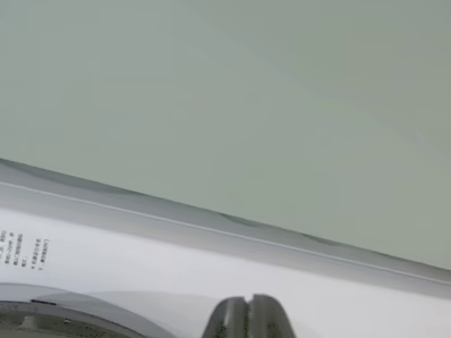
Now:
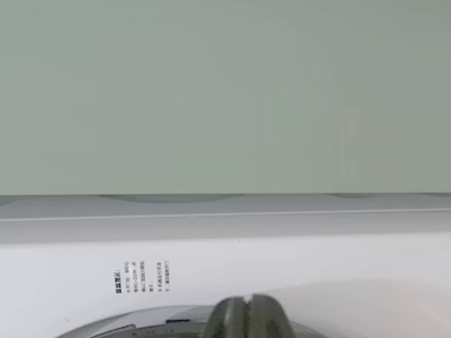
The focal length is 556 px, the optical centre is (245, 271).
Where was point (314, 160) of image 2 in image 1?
[214, 179]
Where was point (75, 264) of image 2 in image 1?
out of view
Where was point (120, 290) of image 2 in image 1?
out of view
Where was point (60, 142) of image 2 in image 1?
out of view
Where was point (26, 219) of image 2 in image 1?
out of view
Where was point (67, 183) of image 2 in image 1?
out of view
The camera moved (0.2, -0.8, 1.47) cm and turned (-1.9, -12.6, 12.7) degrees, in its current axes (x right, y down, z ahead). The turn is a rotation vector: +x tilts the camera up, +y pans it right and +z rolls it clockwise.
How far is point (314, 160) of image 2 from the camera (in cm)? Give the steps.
Match in image 1: (214, 179)
Lens distortion: small
With the camera's turn undone = (214, 179) rotated by (1.9, 12.6, -12.7) degrees = (314, 155)
Disparity in y = 155 - 160 = -5 px, too small to triangulate
Depth ~ 47.3 cm
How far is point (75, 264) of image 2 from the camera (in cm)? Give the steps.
Match in image 1: out of view, so can't triangulate
Depth ~ 47.0 cm
